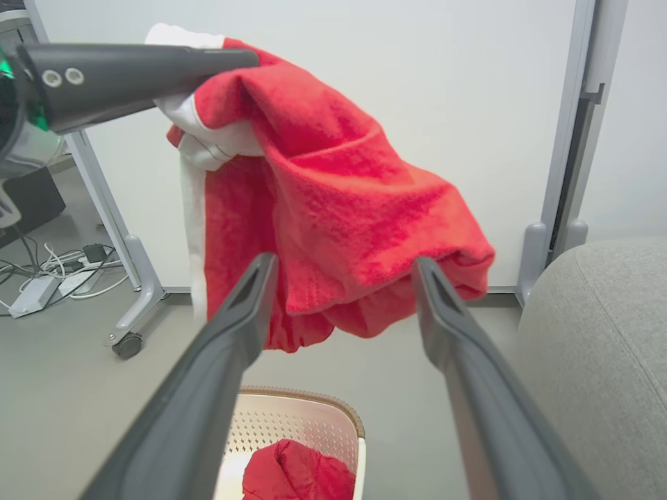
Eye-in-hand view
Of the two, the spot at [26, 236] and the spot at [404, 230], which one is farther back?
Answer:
spot at [26, 236]
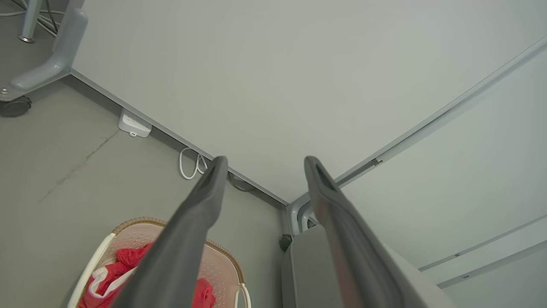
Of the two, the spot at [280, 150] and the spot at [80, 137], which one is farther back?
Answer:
spot at [280, 150]
